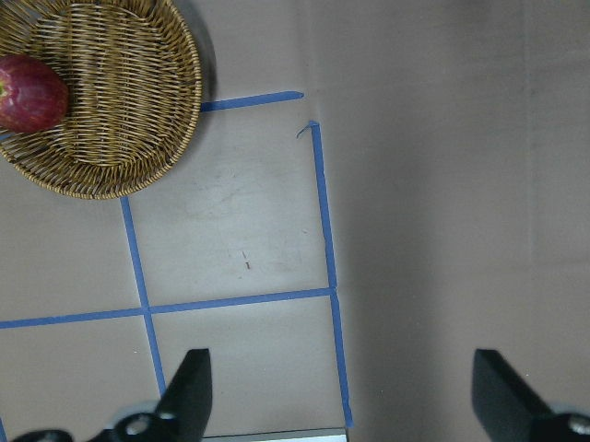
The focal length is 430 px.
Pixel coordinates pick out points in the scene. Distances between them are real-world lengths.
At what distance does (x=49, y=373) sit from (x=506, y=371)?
598 millimetres

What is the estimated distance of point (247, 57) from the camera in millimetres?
463

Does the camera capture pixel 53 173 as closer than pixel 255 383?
Yes

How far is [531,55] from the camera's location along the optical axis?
45.4cm

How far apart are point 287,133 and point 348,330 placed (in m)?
0.246

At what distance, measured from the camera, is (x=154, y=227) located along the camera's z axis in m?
0.505

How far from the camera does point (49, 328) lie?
537 millimetres

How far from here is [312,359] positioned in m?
0.532

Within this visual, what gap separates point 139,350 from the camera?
0.540 m

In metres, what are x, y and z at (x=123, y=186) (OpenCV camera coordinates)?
(-0.195, -0.037, 0.465)

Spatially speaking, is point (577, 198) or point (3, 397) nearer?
point (577, 198)

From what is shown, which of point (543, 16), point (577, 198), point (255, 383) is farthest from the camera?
point (255, 383)

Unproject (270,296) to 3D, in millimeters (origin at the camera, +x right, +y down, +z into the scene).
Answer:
(-39, 92, 517)

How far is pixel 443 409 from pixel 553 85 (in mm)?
404

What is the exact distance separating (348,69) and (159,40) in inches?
8.05

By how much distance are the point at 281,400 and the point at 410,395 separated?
0.534ft

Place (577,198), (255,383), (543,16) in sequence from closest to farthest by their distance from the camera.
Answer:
(543,16) → (577,198) → (255,383)

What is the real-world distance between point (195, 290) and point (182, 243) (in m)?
0.060

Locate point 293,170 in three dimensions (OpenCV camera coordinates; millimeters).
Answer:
(-11, -56, 487)

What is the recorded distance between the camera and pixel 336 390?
540mm

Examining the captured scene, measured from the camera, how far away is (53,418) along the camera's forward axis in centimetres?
56.7

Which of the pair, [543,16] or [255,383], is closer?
[543,16]

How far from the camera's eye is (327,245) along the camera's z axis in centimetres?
50.2
